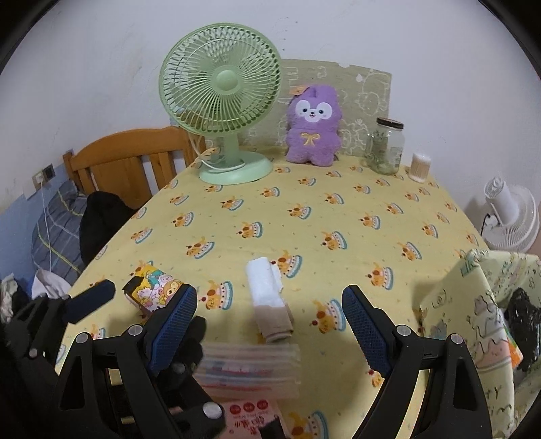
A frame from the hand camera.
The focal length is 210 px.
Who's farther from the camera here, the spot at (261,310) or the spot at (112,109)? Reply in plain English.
Given the spot at (261,310) and the spot at (112,109), the farther one from the lens is the spot at (112,109).
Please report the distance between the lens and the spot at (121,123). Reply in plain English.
The estimated depth of the spot at (121,123) from the camera is 577 mm.
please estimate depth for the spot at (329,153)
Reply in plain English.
Seen from the camera, the spot at (329,153) lies at a depth of 462 mm.
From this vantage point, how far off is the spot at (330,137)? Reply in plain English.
In this image, the depth of the spot at (330,137) is roughly 444 mm.
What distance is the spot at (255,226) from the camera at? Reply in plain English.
The spot at (255,226) sits 301 mm from the camera.
